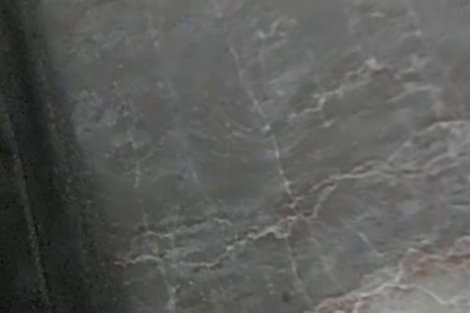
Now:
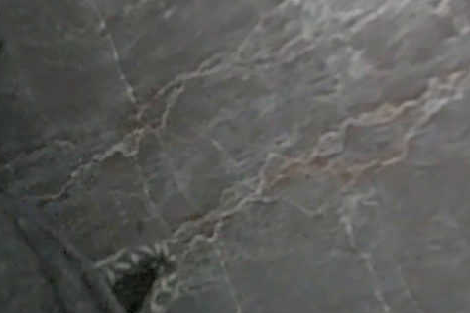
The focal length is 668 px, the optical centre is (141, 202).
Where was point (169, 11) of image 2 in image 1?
[328, 122]
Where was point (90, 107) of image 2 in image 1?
[249, 193]
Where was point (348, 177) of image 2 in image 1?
out of view
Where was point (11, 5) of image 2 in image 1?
[187, 103]
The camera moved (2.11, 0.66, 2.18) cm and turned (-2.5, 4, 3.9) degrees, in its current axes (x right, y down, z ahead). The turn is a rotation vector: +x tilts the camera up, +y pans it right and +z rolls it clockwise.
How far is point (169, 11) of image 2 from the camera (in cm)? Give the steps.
In image 1: (328, 122)
Lens distortion: small, but non-square pixels can throw off triangulation
Depth ≈ 10.6 cm
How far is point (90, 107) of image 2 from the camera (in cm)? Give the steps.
In image 1: (249, 193)
Lens distortion: small, but non-square pixels can throw off triangulation
Depth ≈ 11.5 cm
